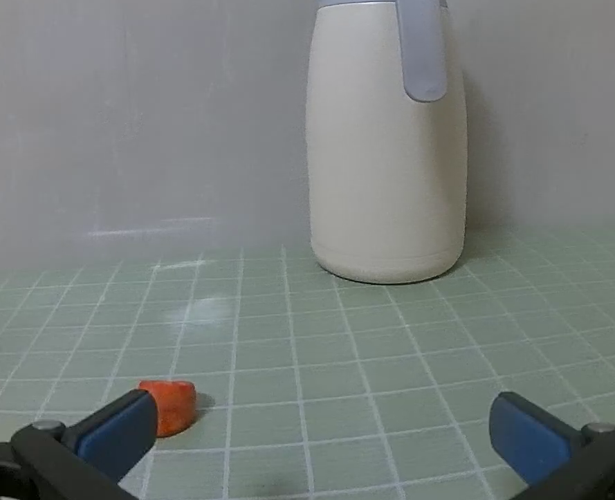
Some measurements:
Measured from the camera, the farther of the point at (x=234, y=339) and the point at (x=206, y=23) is the point at (x=206, y=23).
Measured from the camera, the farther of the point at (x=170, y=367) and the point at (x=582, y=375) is the point at (x=170, y=367).
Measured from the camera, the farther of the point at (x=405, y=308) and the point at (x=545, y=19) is the point at (x=545, y=19).
